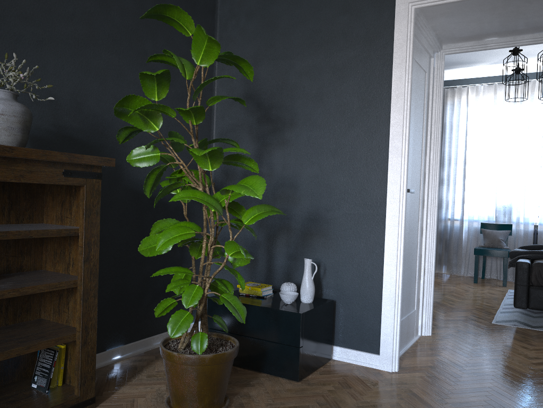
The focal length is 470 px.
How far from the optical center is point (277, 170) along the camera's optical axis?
10.7ft

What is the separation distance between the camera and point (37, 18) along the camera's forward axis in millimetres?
2314

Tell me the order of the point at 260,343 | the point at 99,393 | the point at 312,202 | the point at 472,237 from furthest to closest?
1. the point at 472,237
2. the point at 312,202
3. the point at 260,343
4. the point at 99,393

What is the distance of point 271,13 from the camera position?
3.29 m

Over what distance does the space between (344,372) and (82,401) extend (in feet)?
4.76

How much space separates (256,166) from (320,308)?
3.24 ft

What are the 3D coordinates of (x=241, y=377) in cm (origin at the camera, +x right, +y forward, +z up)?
(-17, 265, -93)

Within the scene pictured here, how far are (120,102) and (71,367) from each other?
1.26 metres

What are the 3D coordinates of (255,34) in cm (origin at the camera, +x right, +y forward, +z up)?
(-11, 336, 126)

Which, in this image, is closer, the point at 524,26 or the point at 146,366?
the point at 146,366

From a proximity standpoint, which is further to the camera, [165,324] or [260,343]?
[165,324]

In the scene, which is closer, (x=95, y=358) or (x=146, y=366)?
(x=95, y=358)

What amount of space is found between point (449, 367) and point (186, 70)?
2.35 meters

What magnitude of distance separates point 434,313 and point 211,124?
8.91 feet

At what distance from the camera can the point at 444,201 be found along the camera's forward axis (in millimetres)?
7092

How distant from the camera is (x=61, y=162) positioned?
199 cm

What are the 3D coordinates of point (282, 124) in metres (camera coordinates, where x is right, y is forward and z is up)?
(0.08, 3.25, 0.60)

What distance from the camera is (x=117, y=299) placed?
283 cm

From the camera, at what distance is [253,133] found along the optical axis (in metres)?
3.37

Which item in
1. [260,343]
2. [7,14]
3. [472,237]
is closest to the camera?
[7,14]

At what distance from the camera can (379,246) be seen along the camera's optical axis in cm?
290

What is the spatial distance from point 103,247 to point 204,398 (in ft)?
3.59

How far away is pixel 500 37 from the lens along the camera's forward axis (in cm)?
336
